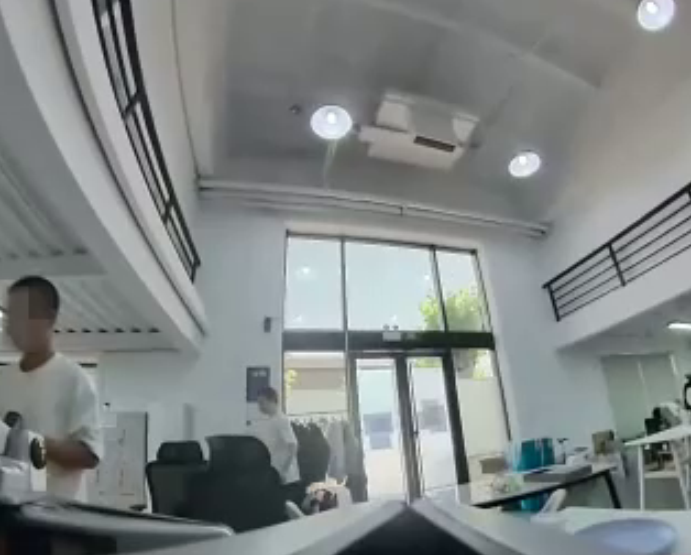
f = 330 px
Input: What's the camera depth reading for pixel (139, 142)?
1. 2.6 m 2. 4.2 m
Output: 1
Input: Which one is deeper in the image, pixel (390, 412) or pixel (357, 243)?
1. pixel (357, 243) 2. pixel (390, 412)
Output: 1
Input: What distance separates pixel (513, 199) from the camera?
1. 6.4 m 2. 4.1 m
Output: 1
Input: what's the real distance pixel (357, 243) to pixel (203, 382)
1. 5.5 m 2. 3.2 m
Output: 2
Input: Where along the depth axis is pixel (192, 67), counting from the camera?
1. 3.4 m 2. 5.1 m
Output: 1
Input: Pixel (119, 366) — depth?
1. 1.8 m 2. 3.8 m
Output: 2
